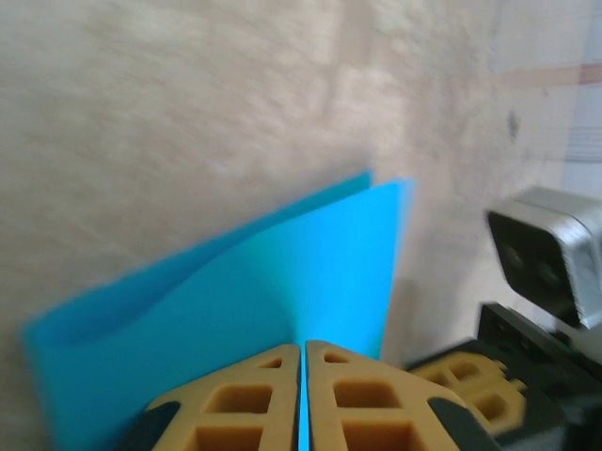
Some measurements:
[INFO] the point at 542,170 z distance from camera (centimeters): 37.6
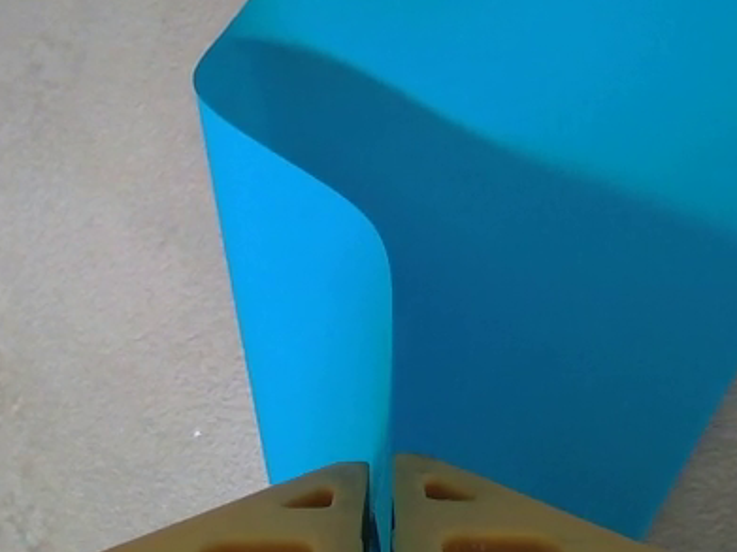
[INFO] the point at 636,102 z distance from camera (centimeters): 9.5
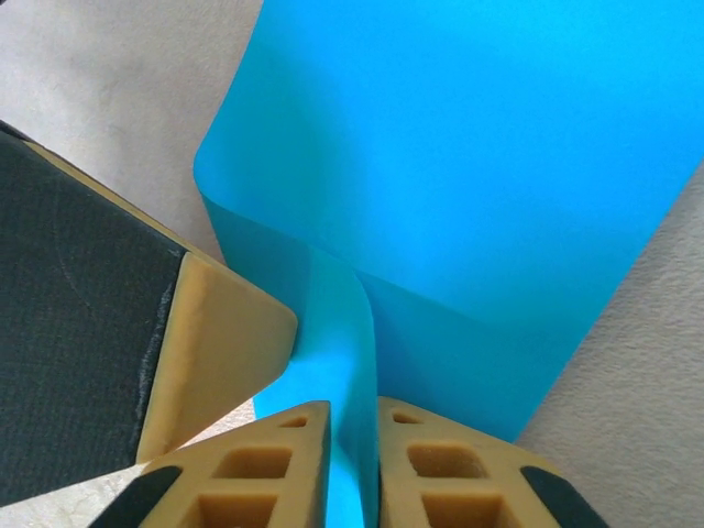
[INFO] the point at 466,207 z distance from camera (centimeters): 8.1
